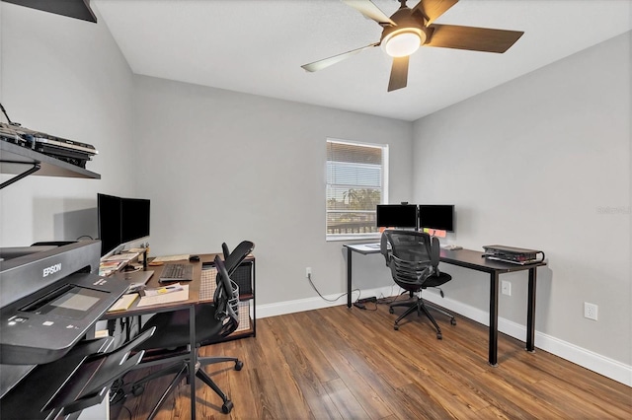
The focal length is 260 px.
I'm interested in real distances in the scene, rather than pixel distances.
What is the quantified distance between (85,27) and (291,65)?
144cm

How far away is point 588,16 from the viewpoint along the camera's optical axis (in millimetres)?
1749

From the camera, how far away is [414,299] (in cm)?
345

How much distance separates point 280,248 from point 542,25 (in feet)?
9.80

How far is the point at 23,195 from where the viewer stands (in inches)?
41.5

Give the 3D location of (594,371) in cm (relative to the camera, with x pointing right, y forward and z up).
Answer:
(221, 205, -128)

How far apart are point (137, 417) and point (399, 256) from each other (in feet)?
8.04

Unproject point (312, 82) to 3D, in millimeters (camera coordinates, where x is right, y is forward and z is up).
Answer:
(-36, 2686, 1330)

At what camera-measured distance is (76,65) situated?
1.45 meters

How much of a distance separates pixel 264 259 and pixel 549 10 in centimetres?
315

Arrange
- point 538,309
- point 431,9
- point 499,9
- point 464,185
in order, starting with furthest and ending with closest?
point 464,185, point 538,309, point 499,9, point 431,9

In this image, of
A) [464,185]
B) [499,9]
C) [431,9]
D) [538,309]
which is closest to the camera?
[431,9]

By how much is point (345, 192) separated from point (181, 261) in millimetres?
2152

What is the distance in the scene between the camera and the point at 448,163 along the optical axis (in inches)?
132

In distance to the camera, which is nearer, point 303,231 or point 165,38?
point 165,38

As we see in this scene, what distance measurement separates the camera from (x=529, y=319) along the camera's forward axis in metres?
2.35

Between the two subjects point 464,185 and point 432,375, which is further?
point 464,185

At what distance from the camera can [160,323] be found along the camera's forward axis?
5.76ft

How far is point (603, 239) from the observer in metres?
2.04

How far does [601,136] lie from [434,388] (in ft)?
7.74

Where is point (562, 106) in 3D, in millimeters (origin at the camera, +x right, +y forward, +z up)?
(2184, 2289, 915)

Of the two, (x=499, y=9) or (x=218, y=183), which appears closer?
(x=499, y=9)

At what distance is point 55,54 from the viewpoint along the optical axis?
4.13 feet
